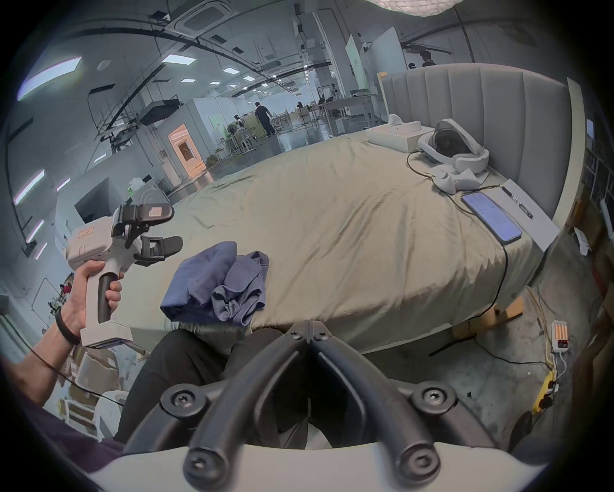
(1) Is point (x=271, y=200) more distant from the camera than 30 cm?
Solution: Yes.
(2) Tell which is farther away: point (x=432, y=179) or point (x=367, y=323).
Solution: Point (x=432, y=179) is deeper.
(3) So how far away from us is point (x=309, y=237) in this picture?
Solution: Point (x=309, y=237) sits about 38.2 cm away.
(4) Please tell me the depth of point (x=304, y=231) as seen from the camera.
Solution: Looks like 40.2 cm.
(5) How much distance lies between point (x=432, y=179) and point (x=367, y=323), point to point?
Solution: Around 42.5 cm, point to point.
